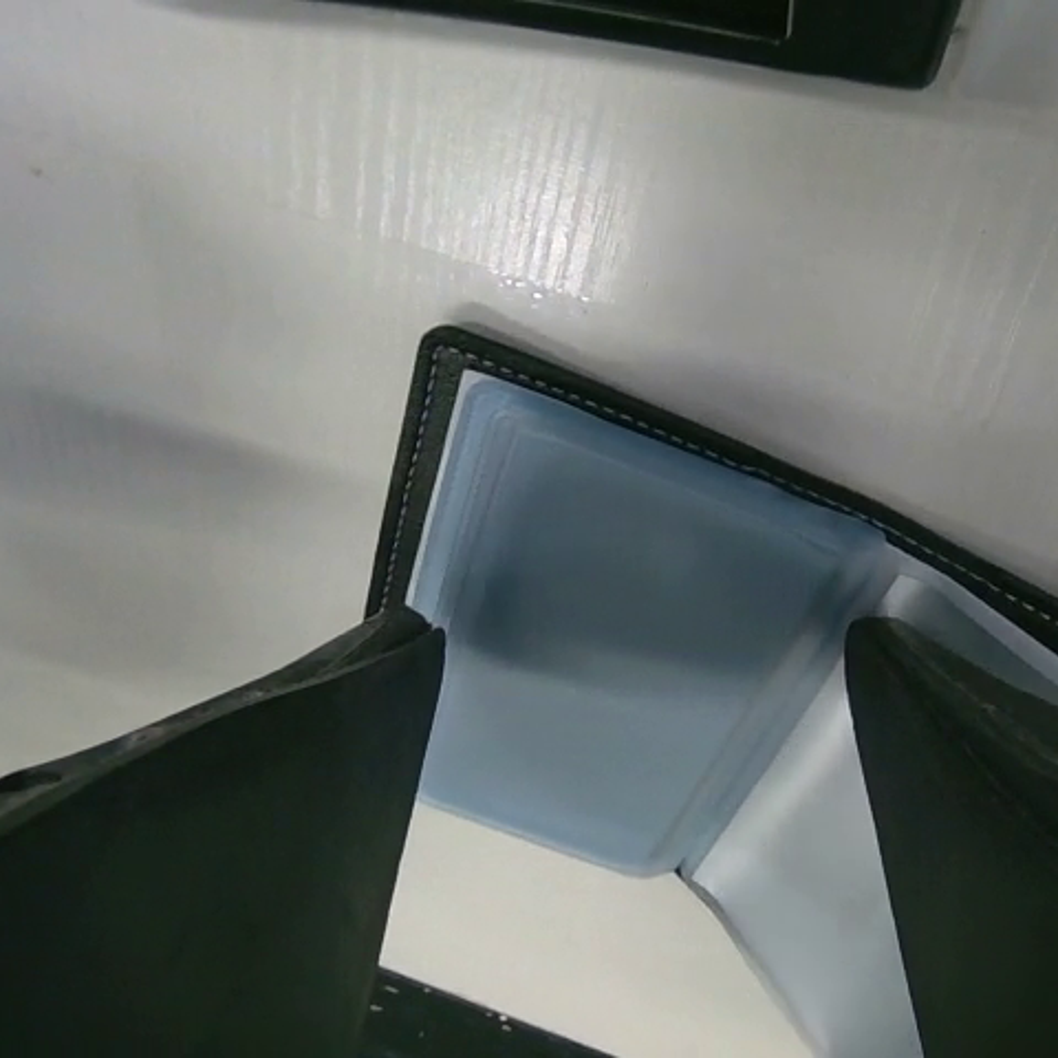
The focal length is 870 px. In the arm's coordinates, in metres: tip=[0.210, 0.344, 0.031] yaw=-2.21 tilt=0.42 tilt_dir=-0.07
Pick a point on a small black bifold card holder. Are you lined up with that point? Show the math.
Small black bifold card holder: pixel (596, 552)
Spot straight below the gripper: (649, 611)
Offset right in the image ≈ -0.010 m
Offset up in the image ≈ 0.011 m
Image right, in the arm's axes = (cos(yaw), sin(yaw)) = (cos(-2.21), sin(-2.21)) = (-0.597, -0.803)
Image up, in the arm's axes = (-sin(yaw), cos(yaw)) = (0.803, -0.597)
Move = offset right × image right + offset up × image up = -0.010 × (-0.597, -0.803) + 0.011 × (0.803, -0.597) = (0.015, 0.001) m
Goal = tip + move = (0.210, 0.344) + (0.015, 0.001) = (0.225, 0.345) m
Length of the move = √(0.015² + 0.001²) = 0.015 m
Lined up (within 0.02 m)? 0.015 < 0.02, so yes
